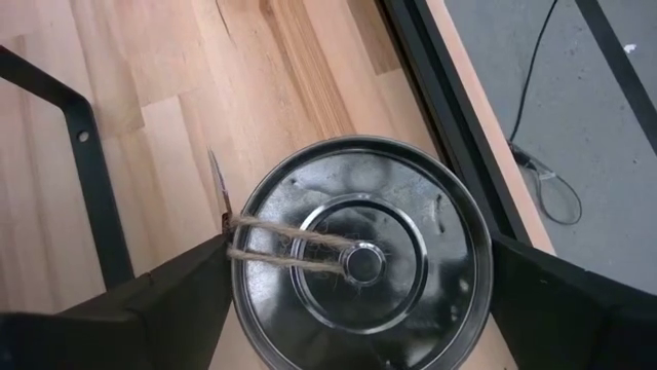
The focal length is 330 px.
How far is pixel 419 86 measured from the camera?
194mm

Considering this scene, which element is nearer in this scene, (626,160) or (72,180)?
(72,180)

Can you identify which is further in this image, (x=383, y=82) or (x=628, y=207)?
(x=628, y=207)

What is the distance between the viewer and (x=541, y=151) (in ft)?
3.516

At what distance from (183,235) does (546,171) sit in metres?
1.185

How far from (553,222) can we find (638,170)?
0.334 m

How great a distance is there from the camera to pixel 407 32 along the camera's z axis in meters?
0.189

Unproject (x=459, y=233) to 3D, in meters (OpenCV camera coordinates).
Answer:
(0.045, 0.015, 0.110)

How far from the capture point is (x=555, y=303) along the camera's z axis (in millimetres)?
73

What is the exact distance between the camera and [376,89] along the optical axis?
19.7 cm

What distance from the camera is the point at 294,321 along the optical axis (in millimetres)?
106

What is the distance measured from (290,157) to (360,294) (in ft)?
0.166

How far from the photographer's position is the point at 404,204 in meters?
0.113

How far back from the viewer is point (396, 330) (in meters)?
0.105

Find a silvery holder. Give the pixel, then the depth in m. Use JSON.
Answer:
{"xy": [354, 257], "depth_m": 0.109}

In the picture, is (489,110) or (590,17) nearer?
(489,110)

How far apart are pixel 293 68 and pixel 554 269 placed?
0.552 ft

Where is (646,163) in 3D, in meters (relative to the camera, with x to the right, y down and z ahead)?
(1.038, -0.078, 1.061)
